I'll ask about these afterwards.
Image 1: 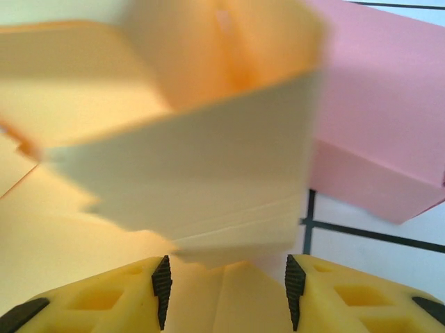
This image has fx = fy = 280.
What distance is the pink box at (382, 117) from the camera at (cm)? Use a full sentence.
The pink box at (382, 117) is at a depth of 12.1 cm.
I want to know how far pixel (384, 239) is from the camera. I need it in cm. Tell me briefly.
The camera sees pixel (384, 239) at a depth of 13.6 cm.
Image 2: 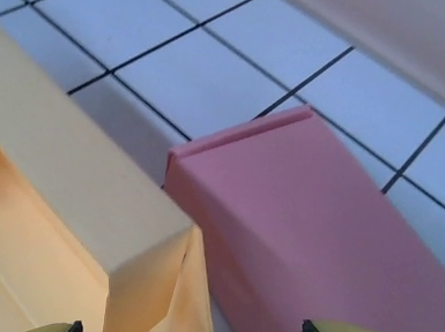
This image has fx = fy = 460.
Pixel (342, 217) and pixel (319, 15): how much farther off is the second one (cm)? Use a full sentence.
The depth of pixel (319, 15) minus the depth of pixel (342, 217) comes out to 19.6 cm.
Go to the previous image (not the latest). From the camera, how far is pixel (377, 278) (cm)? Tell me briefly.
Pixel (377, 278) has a depth from the camera of 7.1 cm.
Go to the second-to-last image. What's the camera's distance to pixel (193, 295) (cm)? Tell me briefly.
The range from the camera to pixel (193, 295) is 12.8 cm.
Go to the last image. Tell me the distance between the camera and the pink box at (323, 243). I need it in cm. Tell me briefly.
The depth of the pink box at (323, 243) is 23.5 cm.
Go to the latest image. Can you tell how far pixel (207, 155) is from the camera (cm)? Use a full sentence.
As far as I can tell, pixel (207, 155) is 25.3 cm from the camera.
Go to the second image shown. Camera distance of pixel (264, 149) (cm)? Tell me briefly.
Pixel (264, 149) lies at roughly 26.5 cm from the camera.
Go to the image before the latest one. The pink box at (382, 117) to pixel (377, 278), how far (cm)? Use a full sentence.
Measured in 3D, the distance from the pink box at (382, 117) to pixel (377, 278) is 7.8 cm.
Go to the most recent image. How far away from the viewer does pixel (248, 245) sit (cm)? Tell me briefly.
The camera is separated from pixel (248, 245) by 22.5 cm.
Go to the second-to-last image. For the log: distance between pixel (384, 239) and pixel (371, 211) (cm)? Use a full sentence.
Measured in 3D, the distance from pixel (384, 239) to pixel (371, 211) is 1.4 cm.
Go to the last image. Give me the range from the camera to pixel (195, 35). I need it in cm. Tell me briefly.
From the lens, pixel (195, 35) is about 38.3 cm away.
